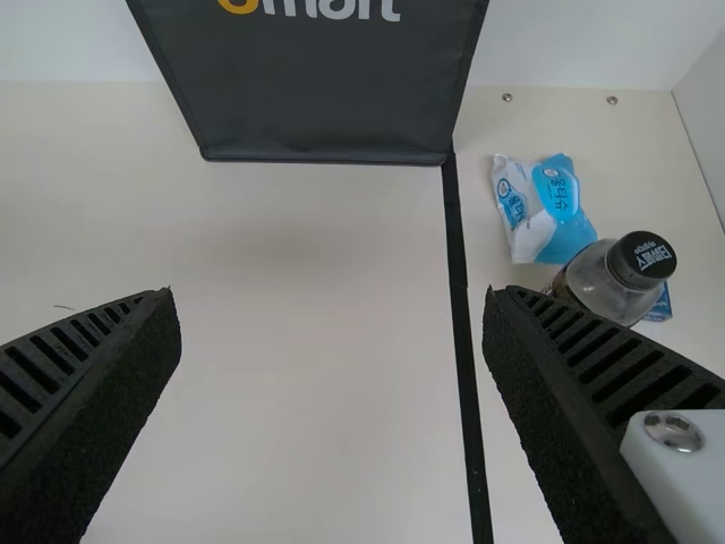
**Question:** How far off is the point at (691,71) from whoever took this picture, in cm? Digits only.
**Answer:** 55.8

**Question:** how far is it the point at (472,197) to the point at (457,164)
(in cm) Digits only.
**Answer:** 4.9

**Question:** I want to know how far the point at (457,164) is from the camera. (in cm) Digits only.
**Answer:** 53.7

**Question:** What distance separates the point at (459,417) from the camera, in cm? Digits only.
**Answer:** 41.6

**Question:** What's the z-distance of the point at (572,504) from the camera, in cm? Digits only.
**Answer:** 6.9

**Question:** What is the distance between the camera and the point at (472,197), in cm? Digits only.
**Answer:** 51.8

**Question:** How far are the point at (459,417) and the point at (572,504) from each other, in cm? Digits only.
**Answer:** 36.5

